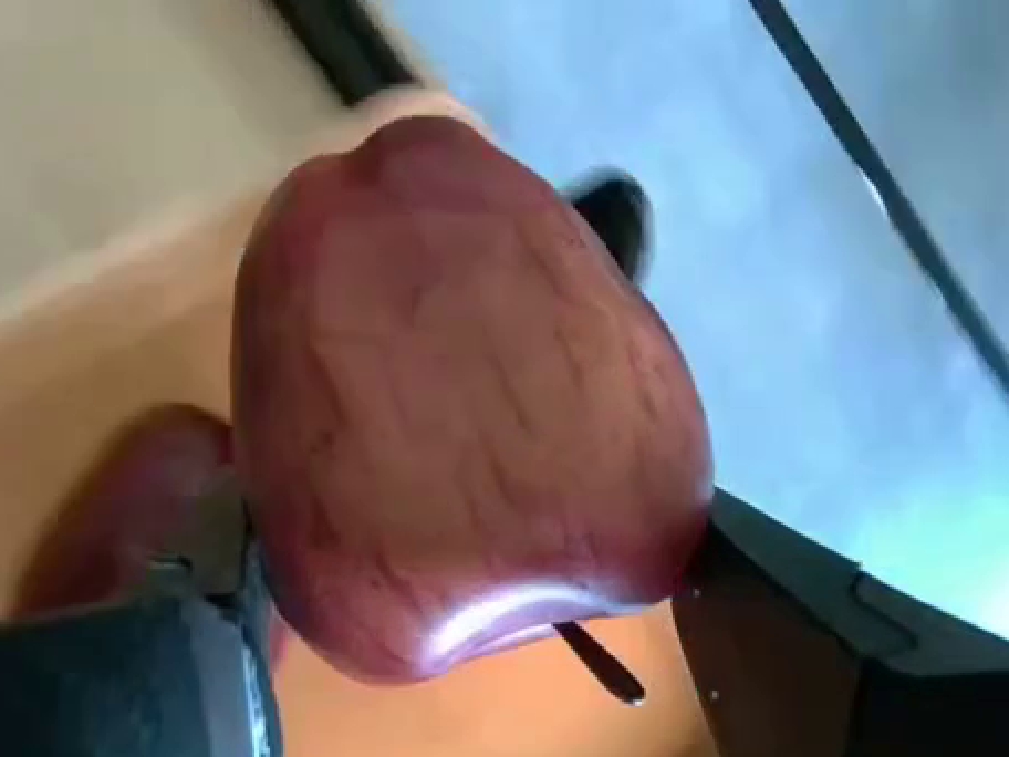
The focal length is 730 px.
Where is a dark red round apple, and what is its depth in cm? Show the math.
Pixel: (470, 399)
Edge pixels: (238, 457), (660, 316)
Size in pixels = sqrt((660 - 238)**2 + (457 - 316)**2) = 445 px
Physical size ~ 5.2 cm
Distance = focal length * physical size / size in pixels = 730 * 5.2 / 445 = 8.5 cm
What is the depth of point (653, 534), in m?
0.080
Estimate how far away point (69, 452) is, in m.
0.215
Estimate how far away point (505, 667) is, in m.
0.253
